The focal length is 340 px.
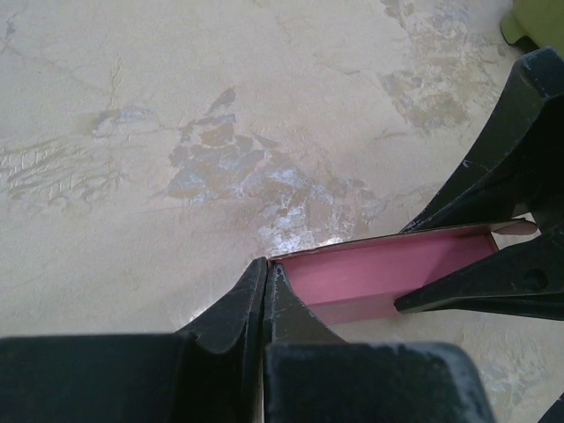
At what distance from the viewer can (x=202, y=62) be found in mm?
310

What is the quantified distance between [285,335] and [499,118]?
0.377 ft

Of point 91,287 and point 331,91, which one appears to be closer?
point 91,287

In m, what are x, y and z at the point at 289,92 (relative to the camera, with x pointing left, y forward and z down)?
(-0.002, 0.313, -0.111)

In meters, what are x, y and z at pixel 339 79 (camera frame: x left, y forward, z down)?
(-0.051, 0.332, -0.131)

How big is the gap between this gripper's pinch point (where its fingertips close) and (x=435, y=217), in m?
0.082

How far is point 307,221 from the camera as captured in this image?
261mm

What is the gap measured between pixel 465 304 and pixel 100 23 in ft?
1.200

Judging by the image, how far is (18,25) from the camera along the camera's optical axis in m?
0.290

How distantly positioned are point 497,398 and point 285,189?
0.208 m

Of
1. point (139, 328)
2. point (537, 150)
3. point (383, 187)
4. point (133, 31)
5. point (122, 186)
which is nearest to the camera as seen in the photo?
point (537, 150)

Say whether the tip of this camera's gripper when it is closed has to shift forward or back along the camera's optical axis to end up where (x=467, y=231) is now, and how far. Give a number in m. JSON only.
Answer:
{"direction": "forward", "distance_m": 0.023}

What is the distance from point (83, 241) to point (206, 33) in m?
0.225

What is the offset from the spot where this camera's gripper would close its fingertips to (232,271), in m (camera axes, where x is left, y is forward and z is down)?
(0.030, 0.087, 0.015)

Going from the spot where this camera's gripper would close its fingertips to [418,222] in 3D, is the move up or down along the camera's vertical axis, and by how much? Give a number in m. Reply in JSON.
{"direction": "up", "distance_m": 0.020}

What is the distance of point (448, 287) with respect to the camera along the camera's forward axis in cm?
15.3

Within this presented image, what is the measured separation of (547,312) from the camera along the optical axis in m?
0.156

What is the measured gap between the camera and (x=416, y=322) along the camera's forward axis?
243 mm

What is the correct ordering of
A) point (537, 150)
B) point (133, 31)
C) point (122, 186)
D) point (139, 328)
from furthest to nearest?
point (133, 31) > point (122, 186) > point (139, 328) > point (537, 150)

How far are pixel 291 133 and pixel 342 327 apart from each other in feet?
0.531

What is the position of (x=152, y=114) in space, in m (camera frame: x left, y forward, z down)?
(0.109, 0.277, -0.081)

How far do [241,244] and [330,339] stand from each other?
176 mm

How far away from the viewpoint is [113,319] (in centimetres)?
20.9

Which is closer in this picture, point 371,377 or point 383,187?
point 371,377

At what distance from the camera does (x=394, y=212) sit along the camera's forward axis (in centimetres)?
27.9

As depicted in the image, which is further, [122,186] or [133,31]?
[133,31]

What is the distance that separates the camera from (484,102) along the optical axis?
14.09 inches
